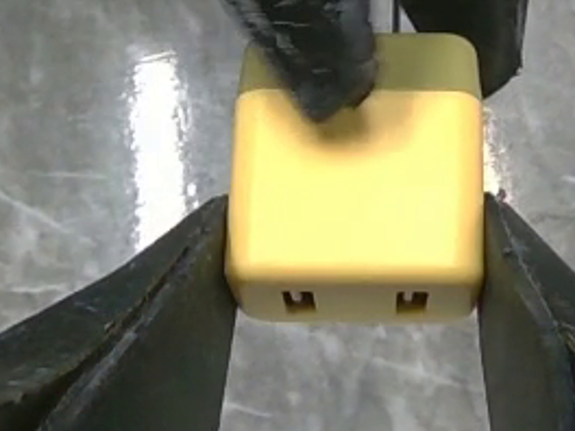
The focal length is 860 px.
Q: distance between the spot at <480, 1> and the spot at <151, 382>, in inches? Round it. 4 in
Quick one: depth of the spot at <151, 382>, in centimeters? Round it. 10 cm
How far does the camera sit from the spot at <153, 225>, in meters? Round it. 0.32 m
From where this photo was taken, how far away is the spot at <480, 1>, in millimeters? 151 mm
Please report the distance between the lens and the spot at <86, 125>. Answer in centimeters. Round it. 33 cm
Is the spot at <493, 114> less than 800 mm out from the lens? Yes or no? Yes
